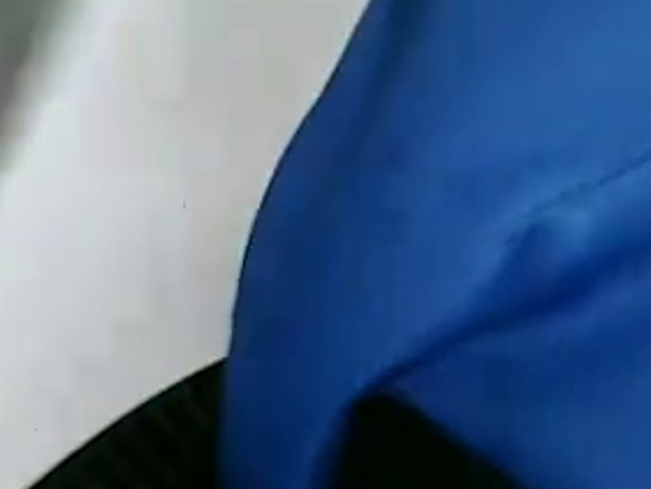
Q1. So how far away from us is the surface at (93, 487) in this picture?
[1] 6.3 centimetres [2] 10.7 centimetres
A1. [2] 10.7 centimetres

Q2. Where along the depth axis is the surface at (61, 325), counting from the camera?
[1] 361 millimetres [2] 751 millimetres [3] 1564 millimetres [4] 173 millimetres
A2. [1] 361 millimetres

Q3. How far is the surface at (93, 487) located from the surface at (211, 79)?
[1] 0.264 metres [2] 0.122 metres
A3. [1] 0.264 metres

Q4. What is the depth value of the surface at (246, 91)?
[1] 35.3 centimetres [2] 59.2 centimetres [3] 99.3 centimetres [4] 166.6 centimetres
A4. [1] 35.3 centimetres

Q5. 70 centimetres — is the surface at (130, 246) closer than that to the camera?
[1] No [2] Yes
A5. [2] Yes

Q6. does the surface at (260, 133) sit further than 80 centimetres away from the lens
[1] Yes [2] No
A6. [2] No

